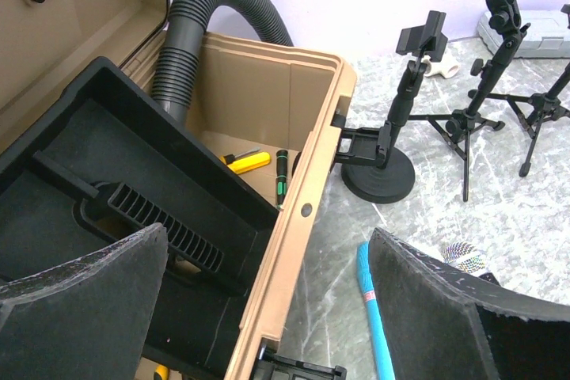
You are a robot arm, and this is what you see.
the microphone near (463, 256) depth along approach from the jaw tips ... 4.4 in
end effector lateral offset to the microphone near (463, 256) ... right by 8.5 in
